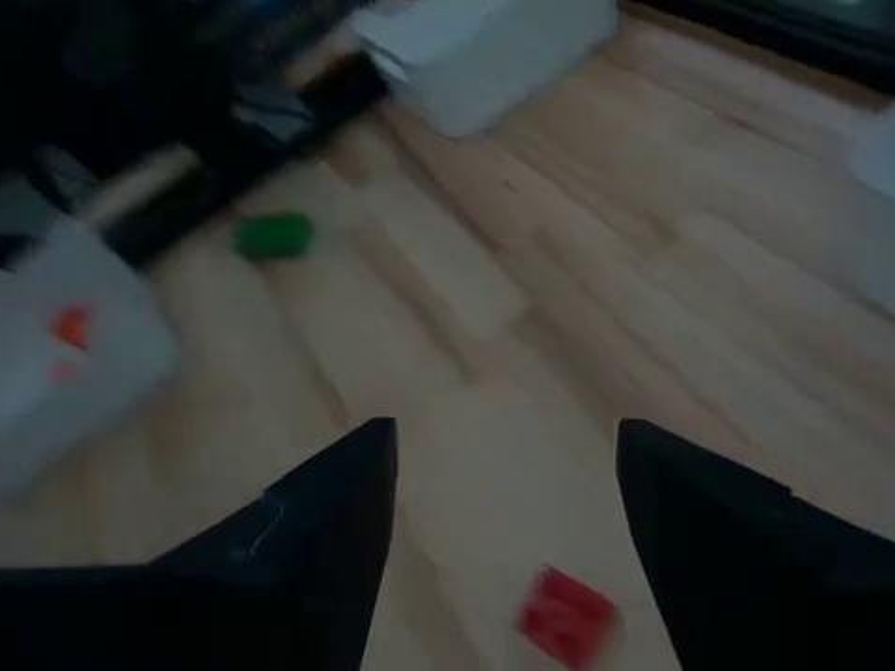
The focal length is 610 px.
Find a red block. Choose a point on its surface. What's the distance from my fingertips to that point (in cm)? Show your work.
Where the fingertips would meet: at (515, 441), depth: about 10.9 cm
Red block: at (567, 614), depth: about 25.6 cm
Ahead = object depth - fingertip depth = 25.6 - 10.9 = 14.7 cm
Right of the fingertips: about 3.7 cm
Down from the fingertips: about 9.9 cm
Total distance = sqrt(ahead^2 + right^2 + down^2) = sqrt(14.7^2 + 3.7^2 + 9.9^2) = 18.1 cm
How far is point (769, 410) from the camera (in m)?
0.292
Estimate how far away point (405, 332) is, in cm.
40.4
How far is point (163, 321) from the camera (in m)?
0.478
